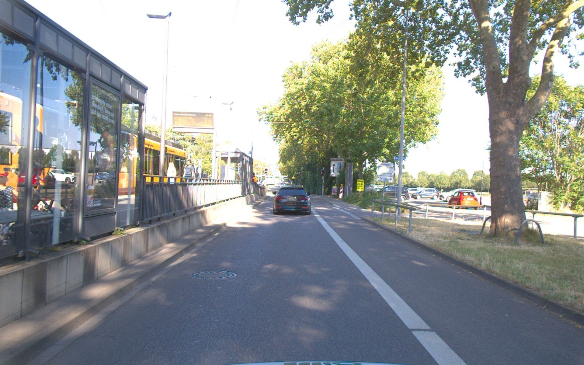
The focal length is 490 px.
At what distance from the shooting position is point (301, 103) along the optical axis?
49.6 metres

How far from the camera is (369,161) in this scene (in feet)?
148

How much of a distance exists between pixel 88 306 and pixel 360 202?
105 feet

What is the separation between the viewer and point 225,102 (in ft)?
79.7

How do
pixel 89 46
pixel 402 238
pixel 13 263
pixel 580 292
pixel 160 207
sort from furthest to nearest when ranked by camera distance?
pixel 402 238, pixel 160 207, pixel 89 46, pixel 580 292, pixel 13 263

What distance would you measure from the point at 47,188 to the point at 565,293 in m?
6.93

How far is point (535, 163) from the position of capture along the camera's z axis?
35427mm

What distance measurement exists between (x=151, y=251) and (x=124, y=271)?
79.6 inches

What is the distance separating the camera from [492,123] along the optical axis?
14.7m

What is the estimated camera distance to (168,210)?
1149 cm

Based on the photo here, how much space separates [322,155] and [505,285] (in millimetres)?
57872

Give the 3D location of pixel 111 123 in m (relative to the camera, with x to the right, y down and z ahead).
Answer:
(-2.88, -0.84, 7.63)

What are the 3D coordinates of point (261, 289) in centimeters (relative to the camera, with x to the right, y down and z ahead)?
(-49, 148, 694)

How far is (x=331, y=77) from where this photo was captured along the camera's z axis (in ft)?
130

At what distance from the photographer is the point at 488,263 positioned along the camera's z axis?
8729mm

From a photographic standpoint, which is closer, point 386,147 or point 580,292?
point 580,292

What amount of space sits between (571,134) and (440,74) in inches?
941

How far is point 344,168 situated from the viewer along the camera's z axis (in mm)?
53890

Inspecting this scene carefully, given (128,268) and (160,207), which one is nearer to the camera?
(128,268)

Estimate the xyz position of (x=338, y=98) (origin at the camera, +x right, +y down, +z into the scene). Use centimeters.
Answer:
(327, -607, 3865)

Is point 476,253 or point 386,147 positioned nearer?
point 476,253

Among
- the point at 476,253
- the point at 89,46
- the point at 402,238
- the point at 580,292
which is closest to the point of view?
the point at 580,292

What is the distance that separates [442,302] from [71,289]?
4.65 meters
